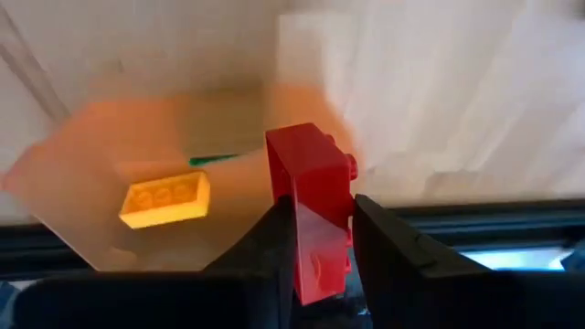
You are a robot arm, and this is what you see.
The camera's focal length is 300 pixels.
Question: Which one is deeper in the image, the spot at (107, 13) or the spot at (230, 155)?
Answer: spot at (230, 155)

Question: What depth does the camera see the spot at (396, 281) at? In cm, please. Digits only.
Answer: 7.0

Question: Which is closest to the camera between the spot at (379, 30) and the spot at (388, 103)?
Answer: spot at (379, 30)

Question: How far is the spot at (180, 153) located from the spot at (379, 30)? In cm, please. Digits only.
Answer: 16.3

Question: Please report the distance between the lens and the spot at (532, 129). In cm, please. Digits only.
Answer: 24.2

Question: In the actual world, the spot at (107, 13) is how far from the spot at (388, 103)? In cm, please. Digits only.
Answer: 18.0

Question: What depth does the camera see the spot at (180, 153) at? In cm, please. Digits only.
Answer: 22.8

